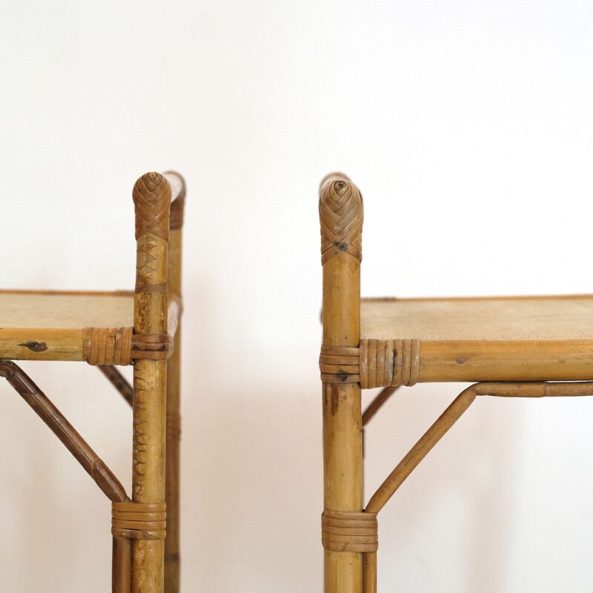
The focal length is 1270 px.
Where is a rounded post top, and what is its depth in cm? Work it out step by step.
Location: (340, 217)
Endpoints: (338, 173), (342, 251)
Size in the image = sqrt((342 - 338)^2 + (251 - 173)^2) = 78 px
Actual size: about 5.8 cm
Distance from the camera = focal length * actual size / size in the image = 1270 * 5.8 / 78 = 94.4 cm
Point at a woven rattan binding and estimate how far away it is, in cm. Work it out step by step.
Location: (372, 363)
Endpoints: (319, 365), (419, 361)
Size in the image = sqrt((419 - 319)^2 + (365 - 361)^2) = 100 px
Actual size: about 7.4 cm
Distance from the camera = focal length * actual size / size in the image = 1270 * 7.4 / 100 = 94.0 cm
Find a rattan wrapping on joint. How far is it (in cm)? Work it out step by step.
Location: (124, 345)
Endpoints: (82, 345), (172, 347)
Size in the image = sqrt((172 - 82)^2 + (347 - 345)^2) = 90 px
Actual size: about 6.9 cm
Distance from the camera = focal length * actual size / size in the image = 1270 * 6.9 / 90 = 97.4 cm
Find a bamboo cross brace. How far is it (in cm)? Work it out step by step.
Location: (118, 382)
Endpoints: (103, 365), (133, 401)
Size in the image = sqrt((133 - 103)^2 + (401 - 365)^2) = 47 px
Actual size: about 4.6 cm
Distance from the camera = focal length * actual size / size in the image = 1270 * 4.6 / 47 = 124.3 cm
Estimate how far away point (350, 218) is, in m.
0.934
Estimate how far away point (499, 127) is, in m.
1.559
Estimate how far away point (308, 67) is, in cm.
154.3
